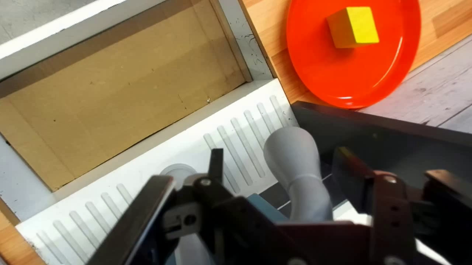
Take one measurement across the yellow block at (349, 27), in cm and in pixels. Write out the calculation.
Actual size ≈ 4.7 cm
Opposite edges: (330, 33), (374, 21)
Size in the image = √((374 - 330)² + (33 - 21)²) = 46 px
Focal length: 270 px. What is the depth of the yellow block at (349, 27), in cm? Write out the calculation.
Depth = focal length · actual size / size in the image = 270 · 4.7 / 46 = 27.6 cm
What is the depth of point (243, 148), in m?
0.329
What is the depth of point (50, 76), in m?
0.348
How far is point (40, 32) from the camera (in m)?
0.274
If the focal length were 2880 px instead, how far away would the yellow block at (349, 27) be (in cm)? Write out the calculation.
Depth = focal length · actual size / size in the image = 2880 · 4.7 / 46 = 294.3 cm
